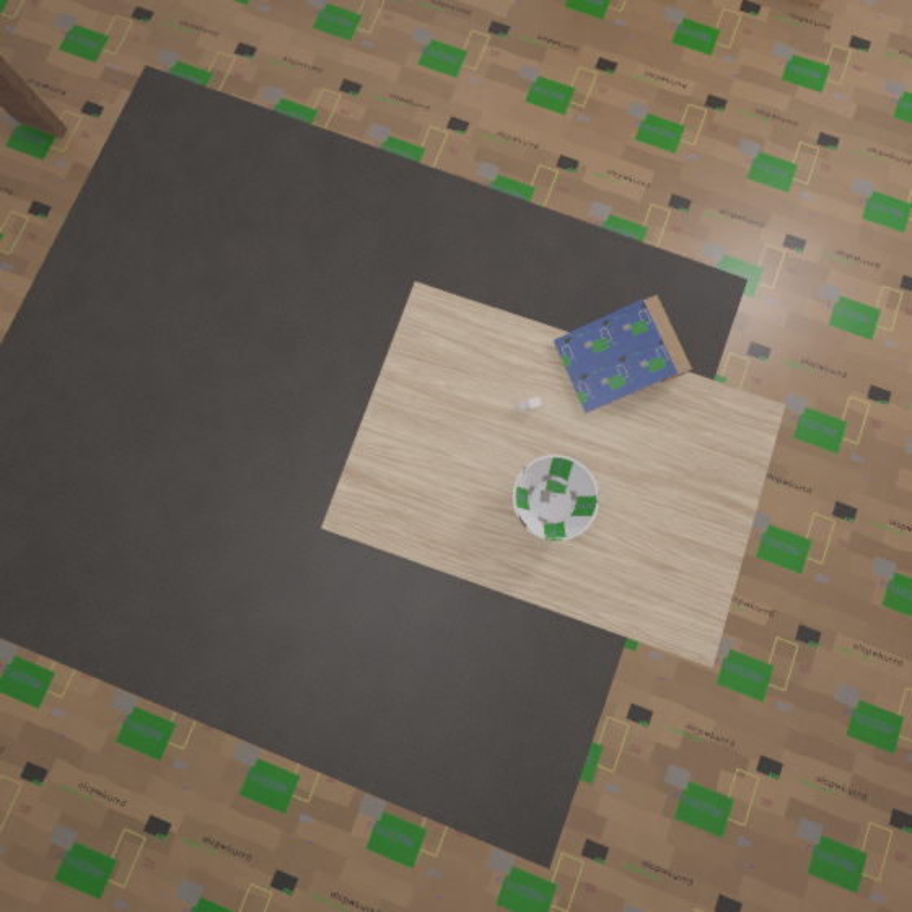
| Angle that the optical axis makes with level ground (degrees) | 81° |
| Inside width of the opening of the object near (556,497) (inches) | 4.2 inches |
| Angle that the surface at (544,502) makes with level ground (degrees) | 0° |
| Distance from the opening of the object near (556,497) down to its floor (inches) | 1.7 inches |
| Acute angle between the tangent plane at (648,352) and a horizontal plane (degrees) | 14° |
